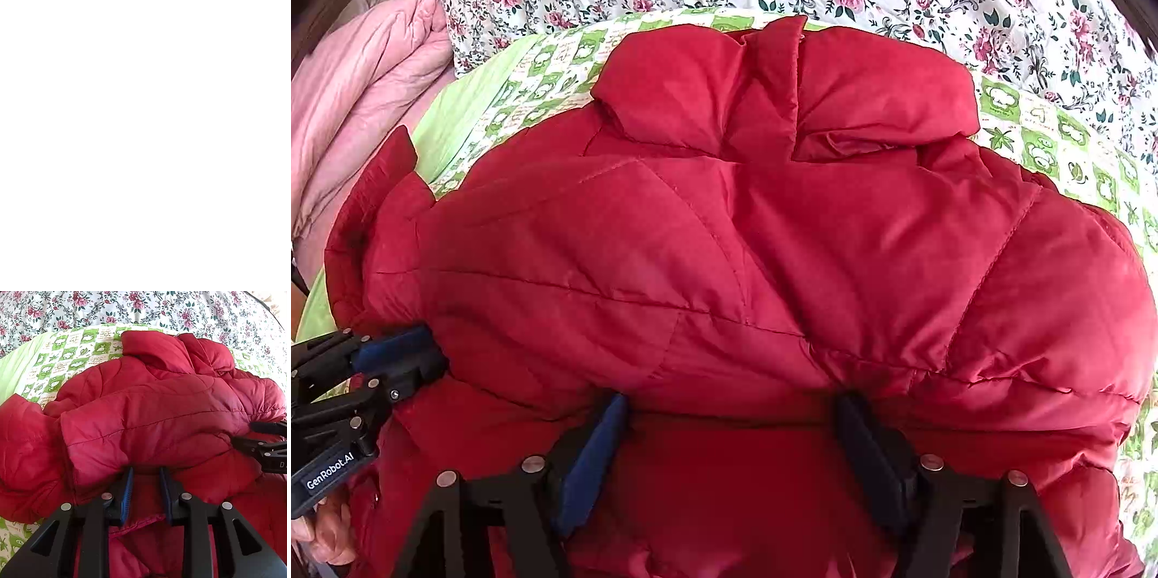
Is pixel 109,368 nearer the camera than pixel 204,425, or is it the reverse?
pixel 204,425
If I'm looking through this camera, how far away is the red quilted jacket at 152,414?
about 11.5 centimeters
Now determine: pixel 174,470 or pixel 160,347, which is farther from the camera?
pixel 160,347
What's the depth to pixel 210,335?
about 29.5 centimeters
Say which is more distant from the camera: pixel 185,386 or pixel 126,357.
pixel 126,357
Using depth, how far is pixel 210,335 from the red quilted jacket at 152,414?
about 39.1 centimeters
